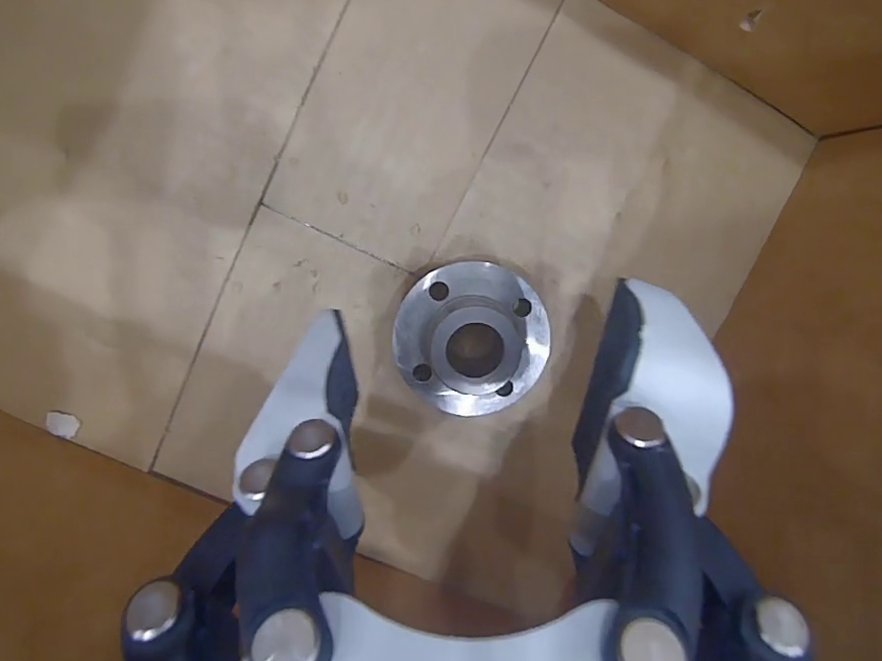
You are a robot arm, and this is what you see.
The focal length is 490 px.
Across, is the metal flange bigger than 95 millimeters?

no

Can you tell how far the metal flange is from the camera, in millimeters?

174 millimeters

